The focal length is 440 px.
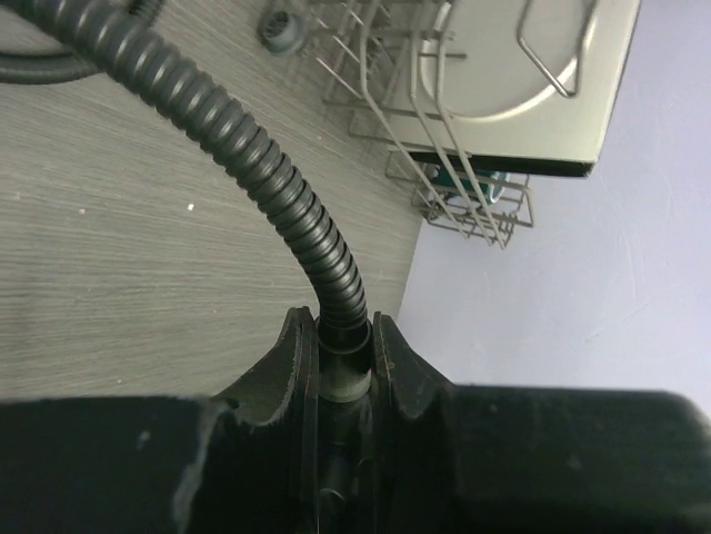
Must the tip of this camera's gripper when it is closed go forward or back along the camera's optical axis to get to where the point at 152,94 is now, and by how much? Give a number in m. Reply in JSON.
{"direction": "back", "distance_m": 0.070}

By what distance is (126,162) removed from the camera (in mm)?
271

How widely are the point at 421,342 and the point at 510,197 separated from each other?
299 mm

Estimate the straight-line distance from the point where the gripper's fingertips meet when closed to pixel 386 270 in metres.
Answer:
0.54

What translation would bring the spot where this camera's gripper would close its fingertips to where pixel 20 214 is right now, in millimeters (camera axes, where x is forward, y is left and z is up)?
(77, 173, 47)

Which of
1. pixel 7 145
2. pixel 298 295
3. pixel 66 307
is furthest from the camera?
pixel 298 295

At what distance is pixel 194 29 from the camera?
0.29 metres

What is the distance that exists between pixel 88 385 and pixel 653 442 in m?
0.33

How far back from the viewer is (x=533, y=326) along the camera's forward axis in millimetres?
725

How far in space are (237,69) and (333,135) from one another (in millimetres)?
153

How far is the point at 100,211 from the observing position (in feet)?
0.87

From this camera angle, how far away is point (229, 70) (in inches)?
12.73

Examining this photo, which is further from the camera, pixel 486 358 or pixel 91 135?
pixel 486 358

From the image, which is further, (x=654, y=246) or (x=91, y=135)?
(x=654, y=246)

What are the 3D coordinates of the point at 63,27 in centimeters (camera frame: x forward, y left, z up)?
(7.3, 5.0, 4.1)

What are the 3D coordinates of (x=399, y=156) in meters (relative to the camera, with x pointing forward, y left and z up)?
(0.594, -0.058, 0.154)

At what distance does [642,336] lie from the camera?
26.06 inches

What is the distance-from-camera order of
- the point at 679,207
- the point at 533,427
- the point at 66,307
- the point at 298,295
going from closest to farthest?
1. the point at 533,427
2. the point at 66,307
3. the point at 298,295
4. the point at 679,207

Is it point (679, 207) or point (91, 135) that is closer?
point (91, 135)

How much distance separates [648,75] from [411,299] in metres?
0.52

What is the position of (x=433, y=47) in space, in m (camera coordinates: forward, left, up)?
(0.437, -0.078, 0.224)

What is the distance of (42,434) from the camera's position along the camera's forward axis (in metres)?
0.03

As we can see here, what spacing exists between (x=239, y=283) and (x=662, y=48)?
2.396 feet

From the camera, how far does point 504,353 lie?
0.74m

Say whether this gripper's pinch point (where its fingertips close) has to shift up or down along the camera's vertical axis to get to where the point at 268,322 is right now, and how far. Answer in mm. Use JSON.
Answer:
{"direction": "down", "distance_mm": 35}

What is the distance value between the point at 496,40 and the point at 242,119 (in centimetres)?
39.5

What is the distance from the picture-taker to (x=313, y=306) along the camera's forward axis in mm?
517
